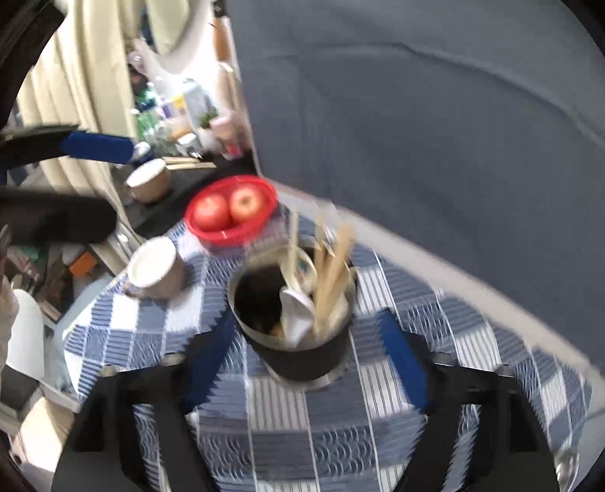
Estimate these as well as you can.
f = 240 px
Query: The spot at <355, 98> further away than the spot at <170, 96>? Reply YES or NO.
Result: NO
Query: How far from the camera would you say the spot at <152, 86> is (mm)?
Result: 629 mm, roughly.
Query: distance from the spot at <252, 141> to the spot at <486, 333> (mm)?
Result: Roughly 634 mm.
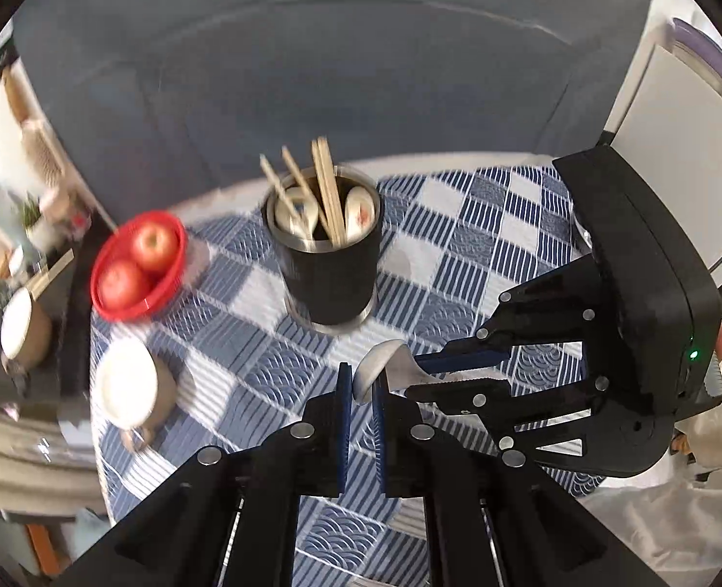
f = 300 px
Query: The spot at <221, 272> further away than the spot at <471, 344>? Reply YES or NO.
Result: YES
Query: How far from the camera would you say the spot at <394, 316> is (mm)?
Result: 378 mm, roughly.
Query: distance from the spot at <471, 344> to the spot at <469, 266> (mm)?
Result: Roughly 287 mm.
